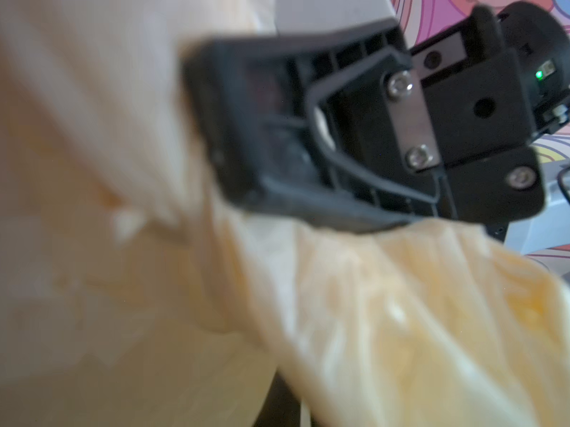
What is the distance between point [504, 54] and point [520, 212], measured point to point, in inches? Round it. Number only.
2
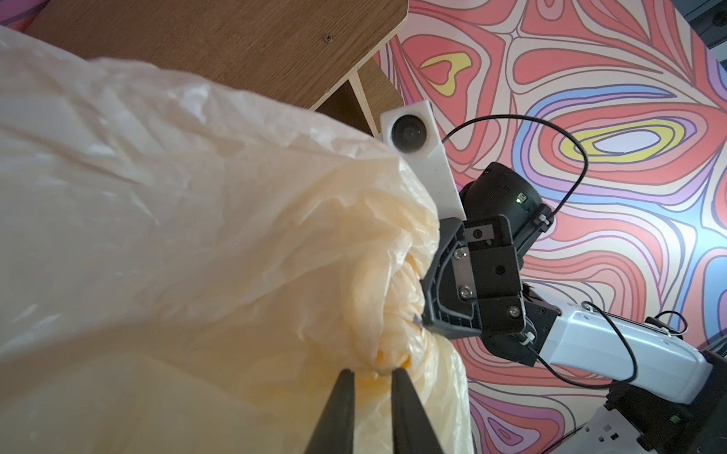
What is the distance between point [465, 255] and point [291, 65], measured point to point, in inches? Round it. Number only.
10
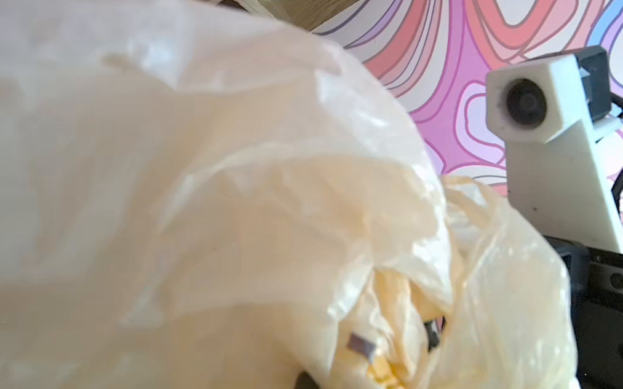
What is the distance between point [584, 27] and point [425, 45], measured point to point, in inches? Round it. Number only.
9
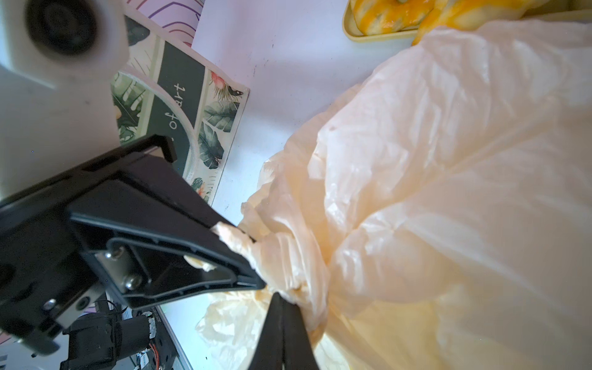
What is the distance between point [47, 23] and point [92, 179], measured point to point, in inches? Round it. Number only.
2
